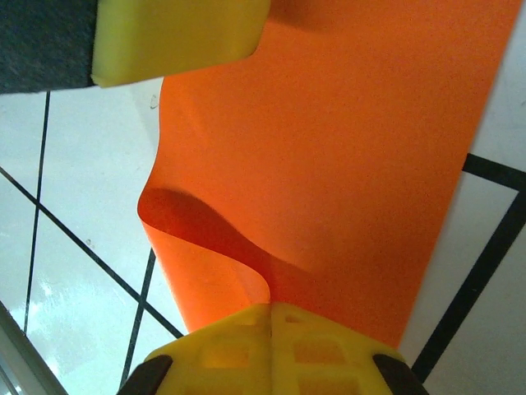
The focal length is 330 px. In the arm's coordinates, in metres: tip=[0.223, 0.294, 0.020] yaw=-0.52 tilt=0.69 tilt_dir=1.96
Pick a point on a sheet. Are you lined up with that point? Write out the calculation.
Sheet: pixel (329, 148)
Going straight down, the gripper lands at: (287, 309)
Gap right in the picture: about 0.016 m
Gap up in the picture: about 0.049 m
Picture right, in the arm's axes = (cos(yaw), sin(yaw)) = (cos(-0.52), sin(-0.52)) = (0.868, -0.497)
Picture up, in the arm's axes = (-sin(yaw), cos(yaw)) = (0.497, 0.868)
Move = gap right * picture right + gap up * picture up = 0.016 * (0.868, -0.497) + 0.049 * (0.497, 0.868) = (0.038, 0.035) m
Target = tip + move = (0.223, 0.294) + (0.038, 0.035) = (0.261, 0.329) m
Length of the move = sqrt(0.038^2 + 0.035^2) = 0.052 m
Lined up (within 0.02 m)? 0.052 >= 0.02, so no
